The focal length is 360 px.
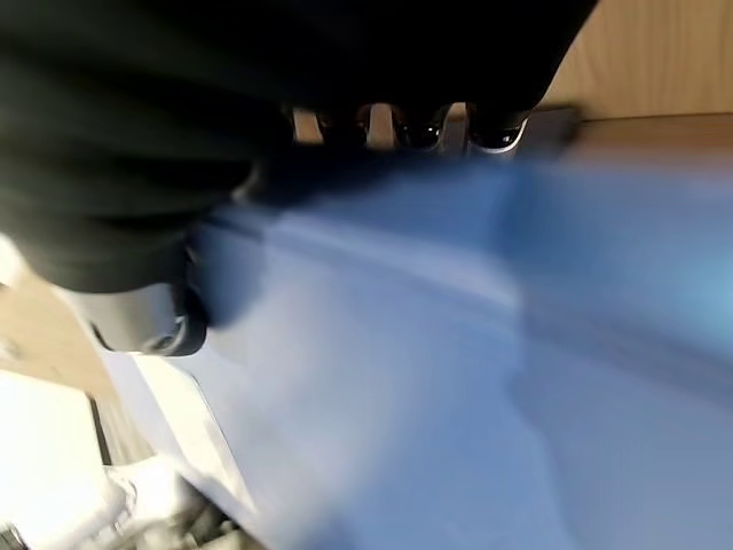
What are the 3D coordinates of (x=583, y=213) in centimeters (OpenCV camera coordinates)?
(4.7, -1.5, 7.1)

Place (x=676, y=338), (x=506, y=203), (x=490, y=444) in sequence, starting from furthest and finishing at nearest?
1. (x=490, y=444)
2. (x=506, y=203)
3. (x=676, y=338)

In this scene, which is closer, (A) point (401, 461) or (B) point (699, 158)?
(B) point (699, 158)

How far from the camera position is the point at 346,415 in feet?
0.389

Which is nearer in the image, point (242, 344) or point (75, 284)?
point (75, 284)

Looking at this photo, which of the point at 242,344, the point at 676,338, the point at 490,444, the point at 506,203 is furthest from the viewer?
the point at 242,344

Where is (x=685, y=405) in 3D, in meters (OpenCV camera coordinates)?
(0.058, 0.020, 0.061)

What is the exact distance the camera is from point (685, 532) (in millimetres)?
71

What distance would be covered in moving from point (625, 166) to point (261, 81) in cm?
7.4

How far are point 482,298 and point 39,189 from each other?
0.297ft

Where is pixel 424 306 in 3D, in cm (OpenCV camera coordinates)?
(1.7, 0.3, 8.0)

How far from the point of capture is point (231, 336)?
0.134 metres

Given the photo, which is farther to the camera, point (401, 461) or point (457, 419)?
point (401, 461)

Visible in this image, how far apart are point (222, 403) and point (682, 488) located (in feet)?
0.510

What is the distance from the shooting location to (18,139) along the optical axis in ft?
0.199

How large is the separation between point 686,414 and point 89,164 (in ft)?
0.384

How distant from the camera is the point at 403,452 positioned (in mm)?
141

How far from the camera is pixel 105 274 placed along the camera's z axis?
3.79 inches

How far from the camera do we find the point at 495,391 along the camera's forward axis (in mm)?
81

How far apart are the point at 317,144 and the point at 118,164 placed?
0.169 ft

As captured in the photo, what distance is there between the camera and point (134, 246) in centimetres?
9.0

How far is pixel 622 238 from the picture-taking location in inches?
2.58

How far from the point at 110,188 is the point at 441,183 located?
73 millimetres
